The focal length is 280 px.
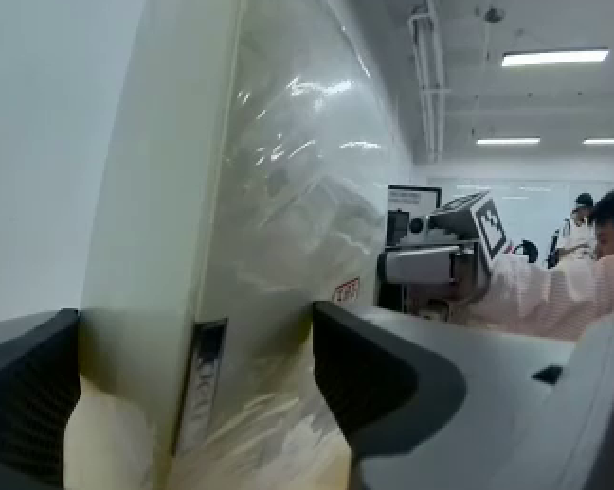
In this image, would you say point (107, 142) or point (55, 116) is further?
point (107, 142)

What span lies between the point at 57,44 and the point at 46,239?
35.0cm

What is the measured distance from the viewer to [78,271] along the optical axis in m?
0.418

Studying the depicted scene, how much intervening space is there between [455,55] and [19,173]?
18.228ft

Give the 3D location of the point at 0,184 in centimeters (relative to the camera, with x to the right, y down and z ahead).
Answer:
(-44.4, -6.4, 25.9)

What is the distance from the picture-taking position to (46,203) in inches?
13.23

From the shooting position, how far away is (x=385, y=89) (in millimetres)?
3015

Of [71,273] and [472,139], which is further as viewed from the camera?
[472,139]

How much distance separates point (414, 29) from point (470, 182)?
4.997 m

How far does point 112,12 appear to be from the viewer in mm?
339

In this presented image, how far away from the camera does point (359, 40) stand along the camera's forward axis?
6.704ft

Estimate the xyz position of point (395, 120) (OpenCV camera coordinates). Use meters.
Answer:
(1.241, -1.578, 3.678)

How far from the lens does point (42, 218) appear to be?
13.19 inches

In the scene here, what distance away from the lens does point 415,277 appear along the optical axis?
0.269m

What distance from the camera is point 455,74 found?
4.492 m

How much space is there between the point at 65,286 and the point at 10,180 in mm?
216

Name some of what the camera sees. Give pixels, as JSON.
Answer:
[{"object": "folder", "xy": [207, 199]}]

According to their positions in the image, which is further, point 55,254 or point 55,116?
point 55,254
